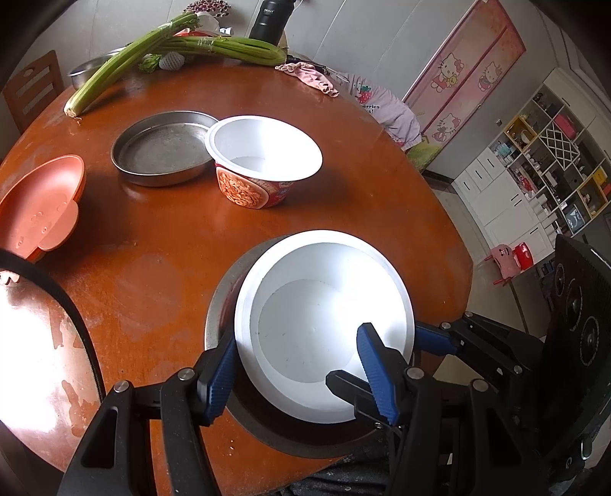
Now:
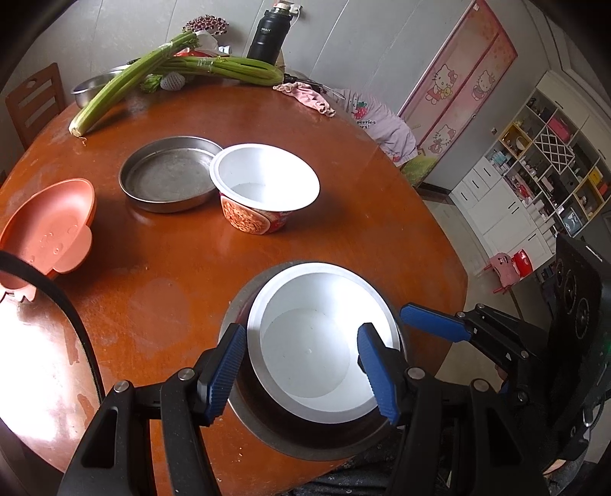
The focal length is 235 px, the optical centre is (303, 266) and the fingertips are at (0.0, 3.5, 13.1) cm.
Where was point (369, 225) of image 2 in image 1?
[373, 205]
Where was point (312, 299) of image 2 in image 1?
[317, 269]
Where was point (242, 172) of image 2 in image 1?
[240, 145]
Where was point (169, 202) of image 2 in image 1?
[162, 174]
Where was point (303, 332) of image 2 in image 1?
[306, 307]
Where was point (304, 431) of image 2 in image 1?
[301, 427]
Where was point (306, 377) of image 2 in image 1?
[307, 360]
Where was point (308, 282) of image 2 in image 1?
[312, 252]
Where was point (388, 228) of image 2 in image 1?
[393, 210]
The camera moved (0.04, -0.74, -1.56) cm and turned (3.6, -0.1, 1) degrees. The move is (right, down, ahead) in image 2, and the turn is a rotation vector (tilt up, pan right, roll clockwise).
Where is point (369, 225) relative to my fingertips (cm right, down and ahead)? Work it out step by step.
Same point in image 1: (373, 205)
Lens distortion: small
Without the rotation = (373, 205) rotated by (-3.6, 0.1, -1) degrees = (372, 219)
Parallax in y = 219 - 225 = -6 px, too small to triangulate
Depth: about 30.6 cm
Right of the camera: about 9.0 cm
Down from the camera: about -5.6 cm
Offset = (right, down, depth) - fingertips = (9.0, -5.6, 30.6) - (0.0, 3.5, 13.1) = (9.0, -9.1, 17.5) cm
Would the fingertips close on that exact spot? no
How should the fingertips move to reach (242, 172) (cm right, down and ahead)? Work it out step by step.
Same point in image 1: (240, 145)
Lens distortion: too large to triangulate
Depth: about 24.0 cm
Right of the camera: about -6.7 cm
Down from the camera: about -10.5 cm
Offset = (right, down, depth) - fingertips = (-6.7, -10.5, 24.0) - (0.0, 3.5, 13.1) = (-6.7, -14.0, 10.9) cm
Would the fingertips close on that exact spot? no
